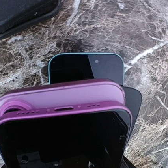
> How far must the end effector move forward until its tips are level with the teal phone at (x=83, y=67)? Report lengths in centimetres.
5.2 centimetres
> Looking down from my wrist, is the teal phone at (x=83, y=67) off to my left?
no
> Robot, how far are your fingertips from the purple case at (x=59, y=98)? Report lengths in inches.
2.3 inches
